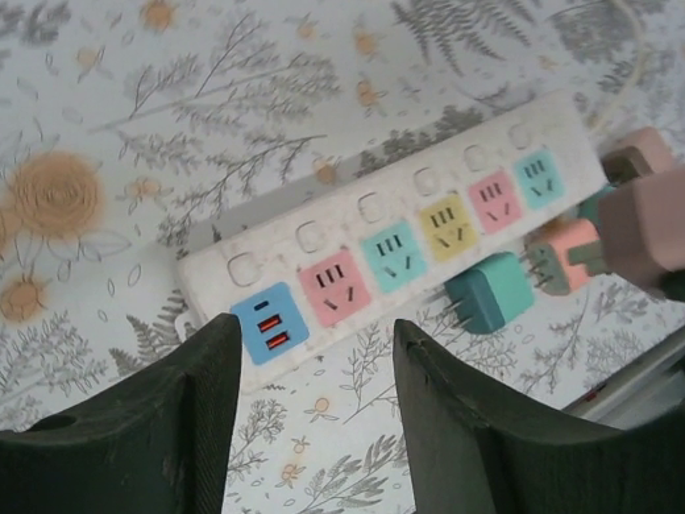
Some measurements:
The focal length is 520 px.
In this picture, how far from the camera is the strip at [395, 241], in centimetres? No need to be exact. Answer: ~30 centimetres
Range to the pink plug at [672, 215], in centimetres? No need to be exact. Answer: ~15 centimetres
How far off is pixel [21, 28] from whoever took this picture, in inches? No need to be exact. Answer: ~10 inches
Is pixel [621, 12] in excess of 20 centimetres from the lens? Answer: yep
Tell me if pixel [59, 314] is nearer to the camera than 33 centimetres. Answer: yep
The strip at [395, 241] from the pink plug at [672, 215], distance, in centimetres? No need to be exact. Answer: ~17 centimetres
